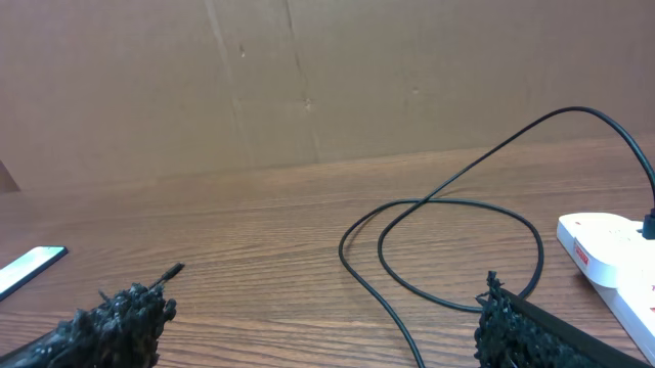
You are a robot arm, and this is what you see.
How far ahead along the tool axis is the connector from the TCP (cm)?
14.6cm
With respect to the gripper, is the connector located on the left or on the right?
right
